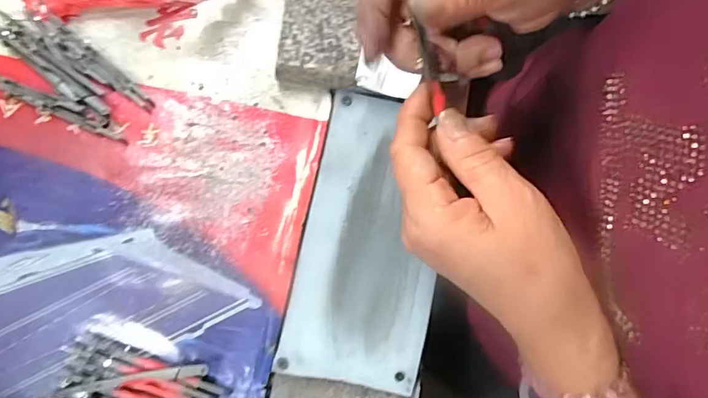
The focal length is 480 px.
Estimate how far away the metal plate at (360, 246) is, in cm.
32.8
